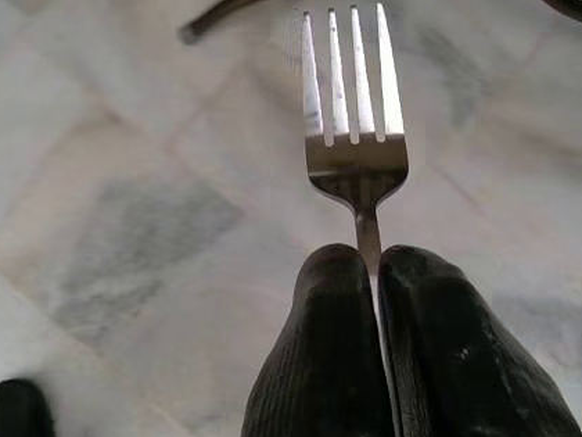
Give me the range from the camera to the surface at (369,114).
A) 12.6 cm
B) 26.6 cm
A) 12.6 cm
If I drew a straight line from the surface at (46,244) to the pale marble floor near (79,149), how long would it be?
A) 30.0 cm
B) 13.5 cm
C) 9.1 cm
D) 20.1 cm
B) 13.5 cm
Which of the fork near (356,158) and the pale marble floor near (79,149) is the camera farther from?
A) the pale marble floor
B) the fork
A) the pale marble floor
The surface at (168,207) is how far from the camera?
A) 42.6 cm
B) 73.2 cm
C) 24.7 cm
B) 73.2 cm
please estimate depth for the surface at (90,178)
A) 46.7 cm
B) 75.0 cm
B) 75.0 cm
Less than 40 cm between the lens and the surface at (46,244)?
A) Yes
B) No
B) No
